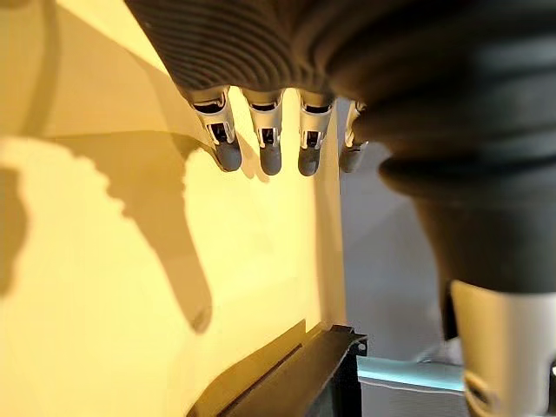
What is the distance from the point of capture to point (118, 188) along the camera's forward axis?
97 millimetres

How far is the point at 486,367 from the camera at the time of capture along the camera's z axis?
6.9cm

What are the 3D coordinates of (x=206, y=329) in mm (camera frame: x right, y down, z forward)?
(-39, 55, 128)

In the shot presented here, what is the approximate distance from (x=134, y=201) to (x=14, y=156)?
35mm

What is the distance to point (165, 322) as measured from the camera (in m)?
0.109

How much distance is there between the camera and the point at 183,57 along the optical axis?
0.072 metres

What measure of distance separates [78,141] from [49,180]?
0.016 m

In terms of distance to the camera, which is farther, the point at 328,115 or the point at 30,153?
the point at 328,115

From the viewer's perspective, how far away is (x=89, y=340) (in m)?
0.086

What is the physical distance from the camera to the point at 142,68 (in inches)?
4.21

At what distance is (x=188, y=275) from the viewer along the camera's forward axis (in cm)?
12.0

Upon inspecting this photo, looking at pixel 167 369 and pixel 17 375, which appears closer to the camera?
pixel 17 375

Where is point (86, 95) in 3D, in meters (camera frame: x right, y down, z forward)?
(-0.068, -0.042, 0.089)

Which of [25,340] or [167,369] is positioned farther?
[167,369]

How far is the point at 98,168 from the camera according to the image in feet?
0.300

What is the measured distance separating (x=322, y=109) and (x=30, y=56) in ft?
0.319

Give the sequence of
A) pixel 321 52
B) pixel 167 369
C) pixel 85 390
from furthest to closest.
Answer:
1. pixel 167 369
2. pixel 85 390
3. pixel 321 52

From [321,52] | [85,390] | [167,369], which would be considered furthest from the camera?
[167,369]

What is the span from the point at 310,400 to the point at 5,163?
17.2 centimetres

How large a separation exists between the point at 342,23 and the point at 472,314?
70 millimetres

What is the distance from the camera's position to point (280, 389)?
0.153 metres

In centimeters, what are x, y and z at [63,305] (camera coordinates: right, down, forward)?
(-6.9, 2.7, 8.1)

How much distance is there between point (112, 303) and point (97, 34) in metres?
0.096
